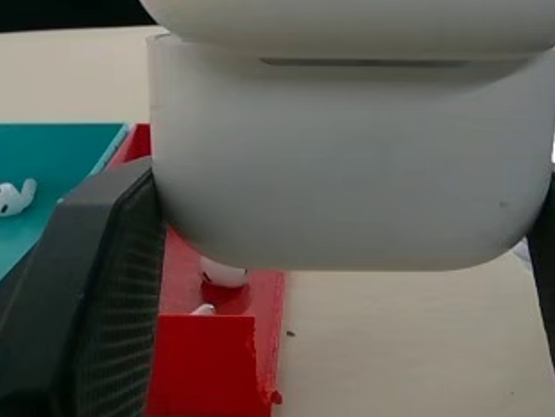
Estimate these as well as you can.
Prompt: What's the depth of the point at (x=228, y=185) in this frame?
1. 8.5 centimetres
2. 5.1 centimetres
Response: 1. 8.5 centimetres

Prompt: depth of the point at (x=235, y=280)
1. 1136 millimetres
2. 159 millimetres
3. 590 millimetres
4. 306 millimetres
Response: 4. 306 millimetres

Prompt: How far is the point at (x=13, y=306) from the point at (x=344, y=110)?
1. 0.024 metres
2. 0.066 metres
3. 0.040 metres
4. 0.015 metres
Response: 3. 0.040 metres

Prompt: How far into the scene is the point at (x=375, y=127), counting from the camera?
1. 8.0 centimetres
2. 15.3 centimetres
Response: 1. 8.0 centimetres

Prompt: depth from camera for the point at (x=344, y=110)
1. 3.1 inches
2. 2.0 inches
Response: 1. 3.1 inches

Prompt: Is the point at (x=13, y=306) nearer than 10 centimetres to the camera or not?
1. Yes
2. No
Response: 1. Yes

